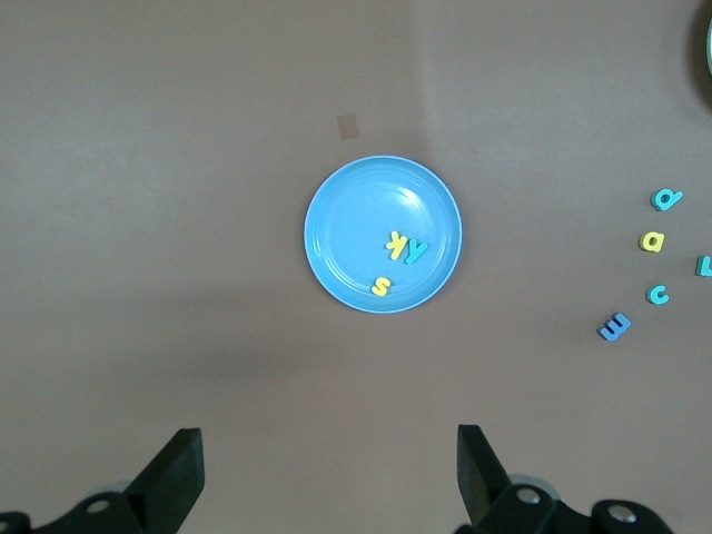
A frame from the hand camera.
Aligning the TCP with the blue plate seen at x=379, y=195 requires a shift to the right.
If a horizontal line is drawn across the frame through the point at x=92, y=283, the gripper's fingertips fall below it.
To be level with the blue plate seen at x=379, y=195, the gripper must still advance 0.40 meters.
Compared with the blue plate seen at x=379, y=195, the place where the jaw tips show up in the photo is lower.
